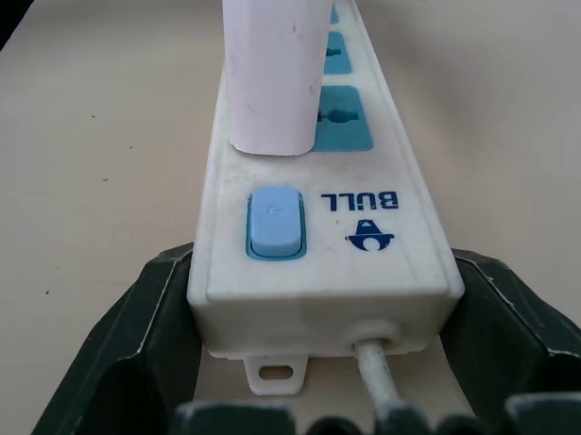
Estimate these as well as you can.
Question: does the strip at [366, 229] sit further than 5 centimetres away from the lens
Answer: Yep

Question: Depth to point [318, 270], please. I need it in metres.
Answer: Point [318, 270] sits about 0.074 metres away.

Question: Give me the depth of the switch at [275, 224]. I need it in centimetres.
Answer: Approximately 7.8 centimetres.

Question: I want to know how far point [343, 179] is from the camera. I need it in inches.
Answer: I'd estimate 3.6 inches.

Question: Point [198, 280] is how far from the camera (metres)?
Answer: Point [198, 280] sits about 0.072 metres away.

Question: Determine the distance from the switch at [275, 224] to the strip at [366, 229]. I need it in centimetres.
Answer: It comes to 2.0 centimetres.

